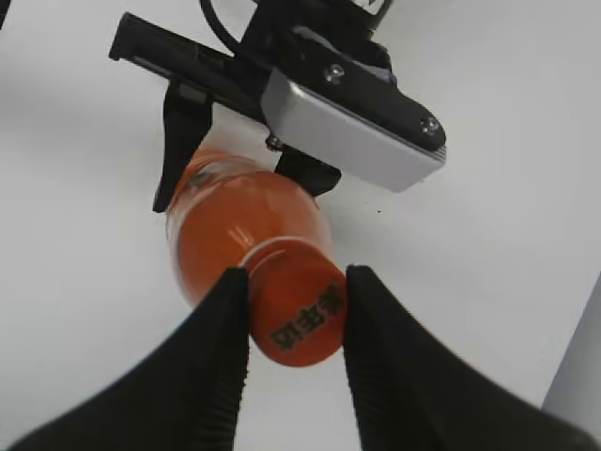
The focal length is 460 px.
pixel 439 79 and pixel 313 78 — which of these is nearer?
pixel 313 78

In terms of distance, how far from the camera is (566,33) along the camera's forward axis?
41.1cm

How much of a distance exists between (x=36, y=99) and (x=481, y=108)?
343 mm

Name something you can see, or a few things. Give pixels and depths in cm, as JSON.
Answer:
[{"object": "cap", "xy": [300, 315], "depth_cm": 11.2}]

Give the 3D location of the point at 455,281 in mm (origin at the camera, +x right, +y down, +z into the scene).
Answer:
(140, 66, 421)

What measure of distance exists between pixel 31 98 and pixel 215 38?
0.13 meters

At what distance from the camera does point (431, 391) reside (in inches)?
2.69

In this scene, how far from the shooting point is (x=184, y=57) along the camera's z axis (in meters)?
0.22

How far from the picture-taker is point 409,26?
1.222 ft

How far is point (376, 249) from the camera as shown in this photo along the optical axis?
0.40m

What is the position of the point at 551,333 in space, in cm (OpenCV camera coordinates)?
(24.6, 12.2, 45.9)

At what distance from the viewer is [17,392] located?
1.086ft

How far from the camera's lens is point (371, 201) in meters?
0.39

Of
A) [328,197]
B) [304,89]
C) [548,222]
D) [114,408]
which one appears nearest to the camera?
[114,408]

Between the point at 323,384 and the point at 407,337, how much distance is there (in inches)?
13.39

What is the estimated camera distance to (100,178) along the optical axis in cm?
32.5

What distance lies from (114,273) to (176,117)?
16.7 cm

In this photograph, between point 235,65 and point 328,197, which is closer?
point 235,65
